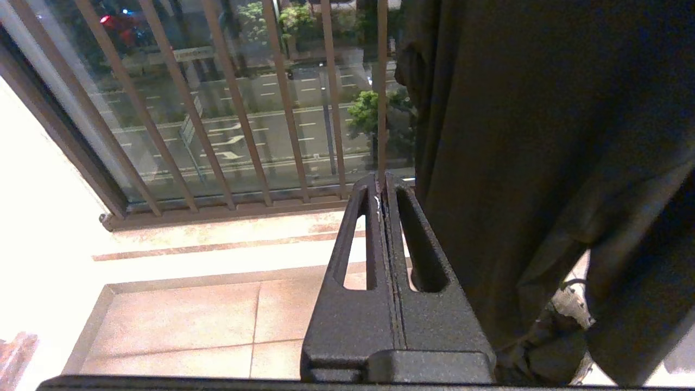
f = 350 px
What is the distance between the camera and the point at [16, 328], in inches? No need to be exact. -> Approximately 41 in.
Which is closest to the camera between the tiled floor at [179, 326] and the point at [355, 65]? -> That would be the point at [355, 65].
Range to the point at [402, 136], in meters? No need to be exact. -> Approximately 1.04 m.
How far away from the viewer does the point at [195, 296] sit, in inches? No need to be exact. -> I'd estimate 51 in.
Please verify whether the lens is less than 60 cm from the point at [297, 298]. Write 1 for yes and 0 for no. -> 0
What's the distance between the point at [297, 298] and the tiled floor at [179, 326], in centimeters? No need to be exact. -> About 41 cm.
